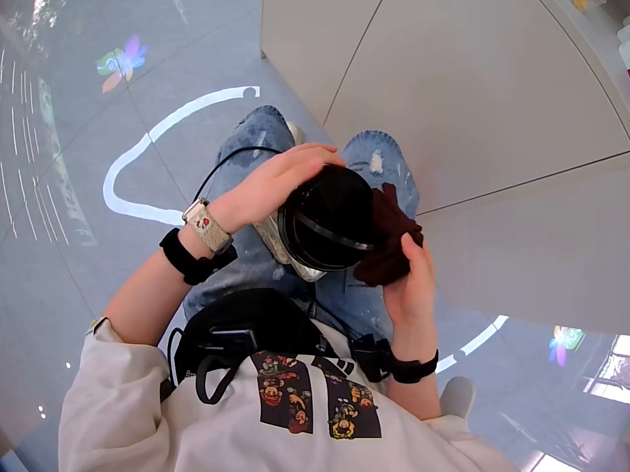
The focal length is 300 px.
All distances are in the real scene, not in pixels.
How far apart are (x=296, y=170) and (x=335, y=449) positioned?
250 mm

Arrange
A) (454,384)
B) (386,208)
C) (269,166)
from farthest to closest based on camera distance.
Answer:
(454,384) → (386,208) → (269,166)

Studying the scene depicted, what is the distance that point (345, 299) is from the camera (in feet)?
1.461

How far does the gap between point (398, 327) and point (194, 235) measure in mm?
241

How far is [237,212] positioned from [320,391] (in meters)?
0.181

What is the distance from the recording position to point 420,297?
11.92 inches

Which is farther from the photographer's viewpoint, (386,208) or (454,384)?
(454,384)

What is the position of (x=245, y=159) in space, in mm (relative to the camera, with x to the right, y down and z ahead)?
(-118, -121, 478)

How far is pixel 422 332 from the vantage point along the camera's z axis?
0.315 meters

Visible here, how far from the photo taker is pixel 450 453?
0.714 ft

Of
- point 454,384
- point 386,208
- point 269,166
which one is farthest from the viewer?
point 454,384

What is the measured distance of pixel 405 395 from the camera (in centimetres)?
35.1

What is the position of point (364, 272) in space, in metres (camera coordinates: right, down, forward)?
(0.053, 0.040, 0.324)

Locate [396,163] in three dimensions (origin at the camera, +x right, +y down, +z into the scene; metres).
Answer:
(0.135, -0.122, 0.490)

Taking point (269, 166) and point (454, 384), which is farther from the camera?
point (454, 384)

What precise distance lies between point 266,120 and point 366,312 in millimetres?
362

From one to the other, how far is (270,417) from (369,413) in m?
0.101

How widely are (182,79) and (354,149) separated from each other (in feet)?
2.698

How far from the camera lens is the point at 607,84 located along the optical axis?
18.6 cm

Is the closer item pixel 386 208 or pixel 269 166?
pixel 269 166

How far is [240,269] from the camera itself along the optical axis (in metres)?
0.434

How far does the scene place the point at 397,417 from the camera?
25.2cm

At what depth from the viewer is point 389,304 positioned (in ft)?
1.119
